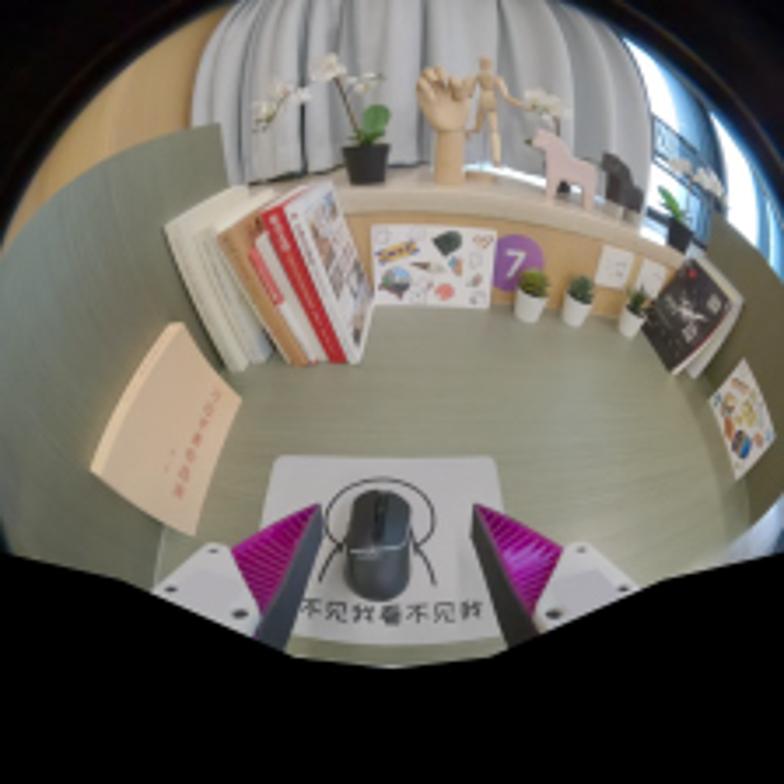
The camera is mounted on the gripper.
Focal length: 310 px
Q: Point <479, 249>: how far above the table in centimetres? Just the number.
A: 10.9
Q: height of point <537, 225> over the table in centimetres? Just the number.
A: 16.7
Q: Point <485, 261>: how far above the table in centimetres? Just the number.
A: 8.9
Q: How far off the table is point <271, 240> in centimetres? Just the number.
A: 19.5
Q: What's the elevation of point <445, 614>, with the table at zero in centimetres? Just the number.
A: 0.0
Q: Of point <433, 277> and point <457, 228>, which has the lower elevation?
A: point <433, 277>
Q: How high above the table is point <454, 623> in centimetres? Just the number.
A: 0.0
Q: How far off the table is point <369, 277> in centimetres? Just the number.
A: 5.3
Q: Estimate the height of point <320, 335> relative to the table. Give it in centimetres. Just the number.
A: 5.1
